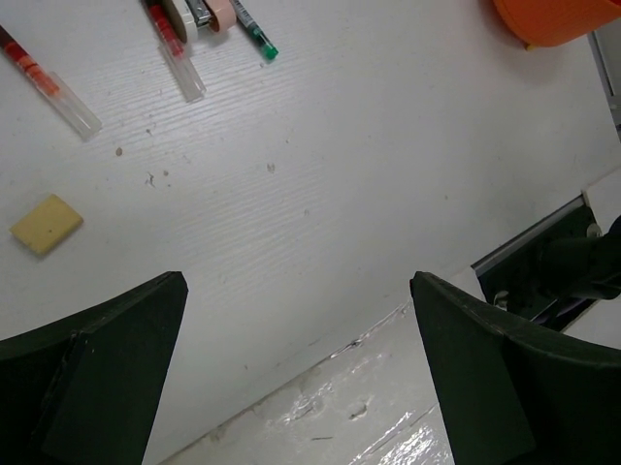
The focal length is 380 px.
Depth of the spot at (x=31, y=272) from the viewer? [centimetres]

23.3 centimetres

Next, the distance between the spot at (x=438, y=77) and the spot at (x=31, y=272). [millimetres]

377 millimetres

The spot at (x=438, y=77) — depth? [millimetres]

374 millimetres

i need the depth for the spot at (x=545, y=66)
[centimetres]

44.3 centimetres

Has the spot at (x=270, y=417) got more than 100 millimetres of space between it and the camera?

yes

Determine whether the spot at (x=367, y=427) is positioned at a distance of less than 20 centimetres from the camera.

no

